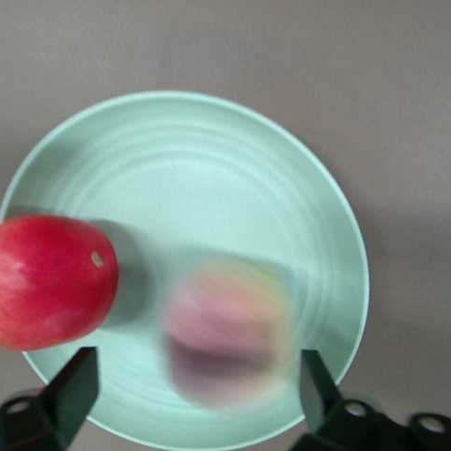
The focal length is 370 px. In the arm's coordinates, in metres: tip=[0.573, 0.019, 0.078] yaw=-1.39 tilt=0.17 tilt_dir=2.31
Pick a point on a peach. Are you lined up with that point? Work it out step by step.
Peach: pixel (225, 332)
Where the gripper would land: (221, 303)
Gap right in the image ≈ 0.003 m
Gap up in the image ≈ -0.018 m
Image right, in the arm's axes = (cos(yaw), sin(yaw)) = (cos(-1.39), sin(-1.39)) = (0.180, -0.984)
Image up, in the arm's axes = (-sin(yaw), cos(yaw)) = (0.984, 0.180)
Move = gap right · image right + gap up · image up = 0.003 · (0.180, -0.984) + (-0.018) · (0.984, 0.180) = (-0.017, -0.006) m
Target = tip + move = (0.573, 0.019) + (-0.017, -0.006) = (0.556, 0.013) m
Distance to move = √((-0.017)² + (-0.006)²) = 0.018 m
Lined up (within 0.02 m)? 0.018 < 0.02, so yes
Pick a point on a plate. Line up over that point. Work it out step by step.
Plate: pixel (186, 168)
Where the gripper would land: (221, 303)
Gap right in the image ≈ -0.022 m
Gap up in the image ≈ 0.082 m
Image right, in the arm's axes = (cos(yaw), sin(yaw)) = (cos(-1.39), sin(-1.39)) = (0.180, -0.984)
Image up, in the arm's axes = (-sin(yaw), cos(yaw)) = (0.984, 0.180)
Move = gap right · image right + gap up · image up = -0.022 · (0.180, -0.984) + 0.082 · (0.984, 0.180) = (0.077, 0.036) m
Target = tip + move = (0.573, 0.019) + (0.077, 0.036) = (0.650, 0.055) m
Distance to move = √(0.077² + 0.036²) = 0.085 m
Lined up before the move (within 0.02 m)? 0.085 ≥ 0.02, so no
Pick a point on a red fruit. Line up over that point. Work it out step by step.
Red fruit: pixel (38, 279)
Where the gripper would land: (221, 303)
Gap right in the image ≈ -0.077 m
Gap up in the image ≈ 0.034 m
Image right, in the arm's axes = (cos(yaw), sin(yaw)) = (cos(-1.39), sin(-1.39)) = (0.180, -0.984)
Image up, in the arm's axes = (-sin(yaw), cos(yaw)) = (0.984, 0.180)
Move = gap right · image right + gap up · image up = -0.077 · (0.180, -0.984) + 0.034 · (0.984, 0.180) = (0.020, 0.082) m
Target = tip + move = (0.573, 0.019) + (0.020, 0.082) = (0.593, 0.101) m
Distance to move = √(0.020² + 0.082²) = 0.084 m
Lined up before the move (within 0.02 m)? 0.084 ≥ 0.02, so no
